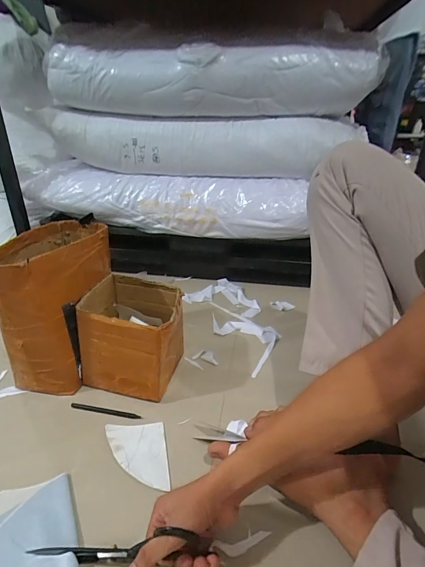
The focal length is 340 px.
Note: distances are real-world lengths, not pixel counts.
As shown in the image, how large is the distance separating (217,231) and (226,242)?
0.040 meters

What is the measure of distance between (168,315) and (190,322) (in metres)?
0.146

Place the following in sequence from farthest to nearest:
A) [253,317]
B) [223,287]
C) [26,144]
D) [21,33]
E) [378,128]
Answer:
[378,128] > [21,33] > [26,144] > [223,287] > [253,317]

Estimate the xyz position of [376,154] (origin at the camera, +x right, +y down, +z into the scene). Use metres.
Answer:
(0.237, -0.187, 0.491)

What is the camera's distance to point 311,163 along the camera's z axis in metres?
0.961

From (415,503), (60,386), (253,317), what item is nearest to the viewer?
(415,503)

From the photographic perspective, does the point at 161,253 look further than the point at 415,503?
Yes

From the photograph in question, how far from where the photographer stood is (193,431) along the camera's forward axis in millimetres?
574

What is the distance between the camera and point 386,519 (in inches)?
15.67

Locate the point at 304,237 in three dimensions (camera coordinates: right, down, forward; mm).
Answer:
(268, -133, 982)

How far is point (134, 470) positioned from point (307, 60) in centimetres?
104.8

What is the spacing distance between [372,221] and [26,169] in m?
1.193

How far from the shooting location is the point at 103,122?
1.056 meters

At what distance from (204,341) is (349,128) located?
73.1cm

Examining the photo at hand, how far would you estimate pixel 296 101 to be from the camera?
0.947 m

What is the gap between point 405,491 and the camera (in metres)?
0.498

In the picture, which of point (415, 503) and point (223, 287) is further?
point (223, 287)

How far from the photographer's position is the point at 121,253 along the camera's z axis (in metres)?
1.060

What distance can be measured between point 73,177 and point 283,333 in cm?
82.3

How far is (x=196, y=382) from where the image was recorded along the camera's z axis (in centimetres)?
68.2

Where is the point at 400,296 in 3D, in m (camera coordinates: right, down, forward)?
(0.285, 0.020, 0.512)

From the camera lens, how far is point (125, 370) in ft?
2.036
